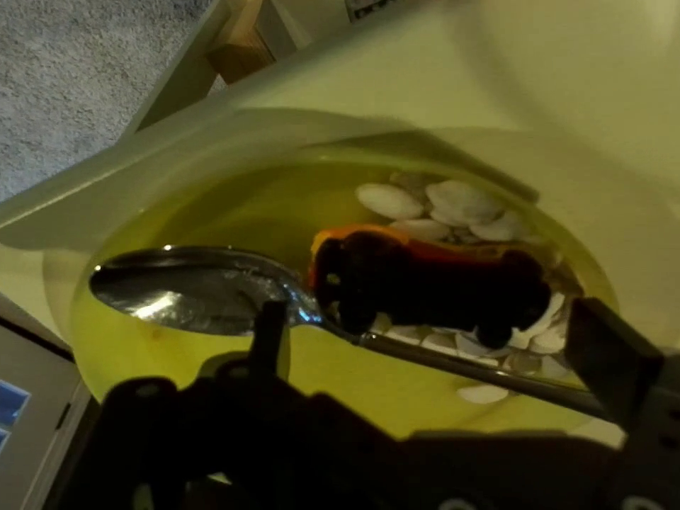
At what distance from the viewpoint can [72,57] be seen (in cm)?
130.7

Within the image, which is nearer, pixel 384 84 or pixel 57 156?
pixel 384 84

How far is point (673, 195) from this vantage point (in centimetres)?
15.4

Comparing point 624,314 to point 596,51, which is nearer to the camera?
point 596,51

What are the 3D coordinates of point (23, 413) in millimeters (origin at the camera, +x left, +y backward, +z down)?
(1080, -1755, 541)

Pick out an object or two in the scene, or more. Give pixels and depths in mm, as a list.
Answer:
- spoon [188, 290]: 160 mm
- yellow plate [358, 387]: 217 mm

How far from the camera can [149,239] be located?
16.4 centimetres

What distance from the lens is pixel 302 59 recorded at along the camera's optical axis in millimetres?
133

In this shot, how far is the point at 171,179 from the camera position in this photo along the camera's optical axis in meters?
0.153

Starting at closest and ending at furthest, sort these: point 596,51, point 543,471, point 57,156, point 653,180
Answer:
point 543,471 < point 596,51 < point 653,180 < point 57,156

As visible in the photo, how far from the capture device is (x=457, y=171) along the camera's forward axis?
5.78 inches

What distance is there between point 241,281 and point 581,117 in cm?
10.7

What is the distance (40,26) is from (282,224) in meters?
1.421

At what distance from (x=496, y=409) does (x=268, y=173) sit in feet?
0.472

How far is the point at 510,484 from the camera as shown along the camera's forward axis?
0.085m

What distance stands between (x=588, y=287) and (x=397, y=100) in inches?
3.59

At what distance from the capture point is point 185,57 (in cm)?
33.6

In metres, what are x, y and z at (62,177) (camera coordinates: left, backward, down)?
(0.088, -0.163, -0.025)
